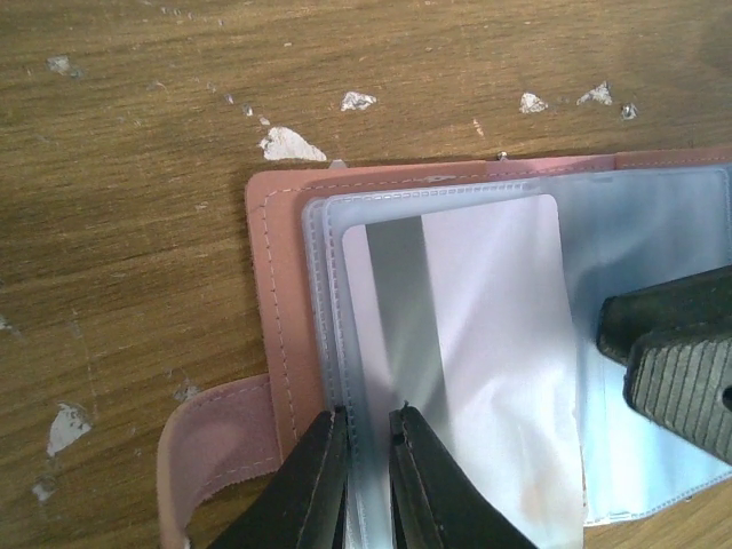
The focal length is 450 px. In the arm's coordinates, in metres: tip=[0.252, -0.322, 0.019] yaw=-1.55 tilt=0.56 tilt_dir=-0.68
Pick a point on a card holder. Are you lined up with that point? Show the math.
Card holder: at (278, 343)
Going straight down, the gripper lands at: (366, 438)
Offset right in the picture ~ -0.017 m
Offset up in the picture ~ 0.020 m
Picture right, in the arm's axes = (cos(yaw), sin(yaw)) = (cos(-1.55), sin(-1.55)) = (0.021, -1.000)
Picture up, in the arm's axes = (-sin(yaw), cos(yaw)) = (1.000, 0.021)
Move = offset right * picture right + offset up * picture up = -0.017 * (0.021, -1.000) + 0.020 * (1.000, 0.021) = (0.020, 0.017) m
Goal = tip + move = (0.252, -0.322) + (0.020, 0.017) = (0.272, -0.305) m
Distance to move = sqrt(0.020**2 + 0.017**2) = 0.026 m
Lined up (within 0.02 m)? 0.026 >= 0.02, so no
